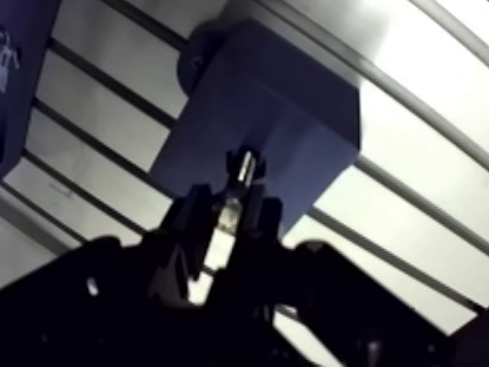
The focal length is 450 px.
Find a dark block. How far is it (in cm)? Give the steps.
Location: (271, 104)
Edge pixels: (191, 94), (339, 172)
Size in pixels = √((339 - 191)² + (172 - 94)²) = 167 px
Physical size ≈ 7.3 cm
Depth = focal length · physical size / size in pixels = 450 · 7.3 / 167 = 19.7 cm
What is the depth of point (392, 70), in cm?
24.6
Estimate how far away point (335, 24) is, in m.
0.236
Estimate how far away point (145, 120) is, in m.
0.278
